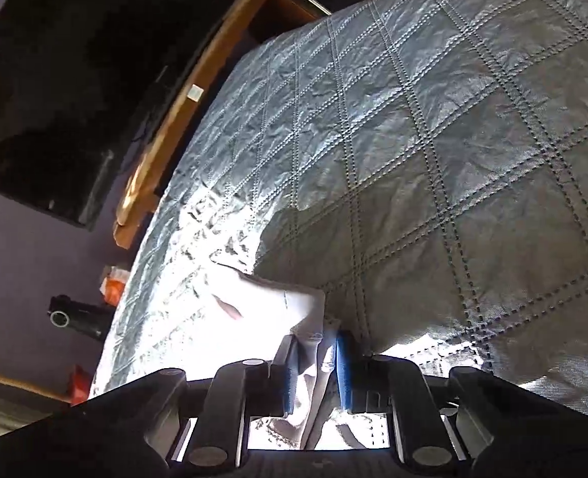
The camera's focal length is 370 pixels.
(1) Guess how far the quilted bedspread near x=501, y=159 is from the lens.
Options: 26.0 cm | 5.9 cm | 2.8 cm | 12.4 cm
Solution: 12.4 cm
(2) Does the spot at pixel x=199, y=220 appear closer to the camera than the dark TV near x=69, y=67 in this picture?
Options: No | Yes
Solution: Yes
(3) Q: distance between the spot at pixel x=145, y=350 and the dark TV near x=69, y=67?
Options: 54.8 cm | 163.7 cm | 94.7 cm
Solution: 94.7 cm
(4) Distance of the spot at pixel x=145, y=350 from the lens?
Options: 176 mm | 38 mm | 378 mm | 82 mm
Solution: 378 mm
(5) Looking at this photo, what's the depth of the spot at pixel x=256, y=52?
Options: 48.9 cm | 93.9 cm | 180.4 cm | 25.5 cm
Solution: 48.9 cm
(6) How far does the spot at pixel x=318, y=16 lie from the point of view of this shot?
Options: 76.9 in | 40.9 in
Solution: 40.9 in
